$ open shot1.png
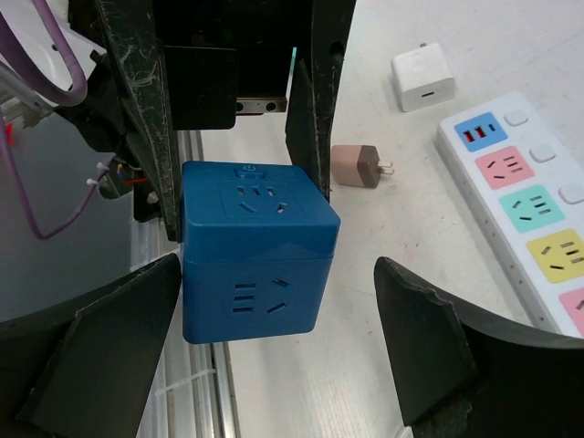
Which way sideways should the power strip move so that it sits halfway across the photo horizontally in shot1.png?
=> left
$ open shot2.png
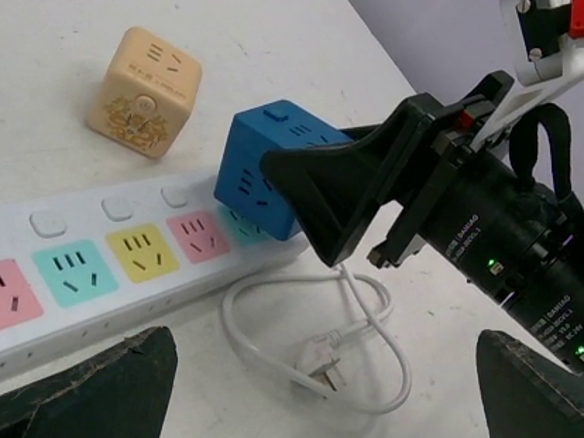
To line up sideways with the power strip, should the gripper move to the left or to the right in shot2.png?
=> left
